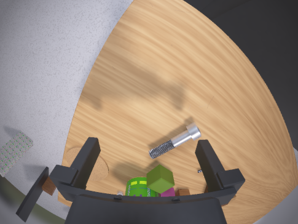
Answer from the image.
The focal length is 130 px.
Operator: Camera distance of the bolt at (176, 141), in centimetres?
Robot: approximately 18 cm
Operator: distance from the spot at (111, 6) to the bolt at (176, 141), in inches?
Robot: approximately 43 in
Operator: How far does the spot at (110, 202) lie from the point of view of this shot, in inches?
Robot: approximately 2 in
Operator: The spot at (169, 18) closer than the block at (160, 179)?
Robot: yes
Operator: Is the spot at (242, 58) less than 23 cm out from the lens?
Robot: yes
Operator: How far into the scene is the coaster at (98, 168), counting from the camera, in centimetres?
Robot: approximately 22 cm
